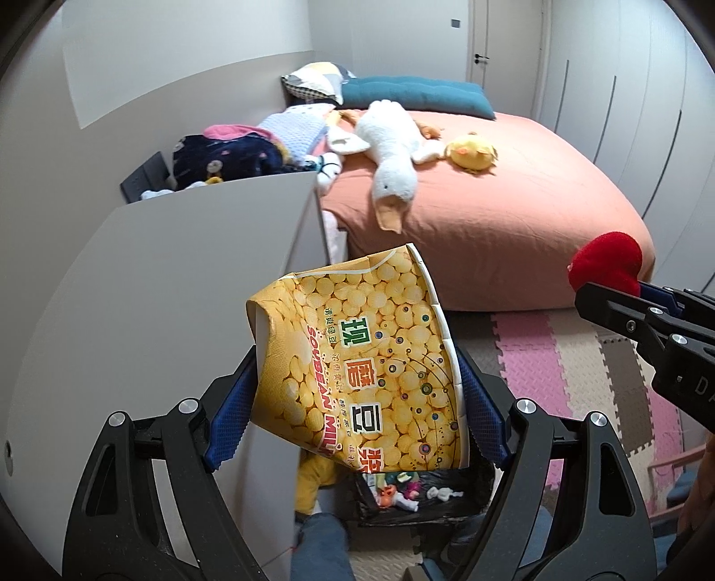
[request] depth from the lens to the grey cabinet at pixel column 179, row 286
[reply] about 25.3 centimetres
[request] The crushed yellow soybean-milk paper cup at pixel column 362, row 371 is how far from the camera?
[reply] about 10.4 centimetres
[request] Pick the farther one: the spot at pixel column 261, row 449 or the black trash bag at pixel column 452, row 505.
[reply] the black trash bag at pixel column 452, row 505
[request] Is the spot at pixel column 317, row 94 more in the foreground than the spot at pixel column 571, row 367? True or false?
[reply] false
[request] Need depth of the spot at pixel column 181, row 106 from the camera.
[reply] about 57.5 centimetres
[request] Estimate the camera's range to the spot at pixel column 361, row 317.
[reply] about 11.5 centimetres
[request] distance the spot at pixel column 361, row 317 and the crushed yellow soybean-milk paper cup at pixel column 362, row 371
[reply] about 2.3 centimetres
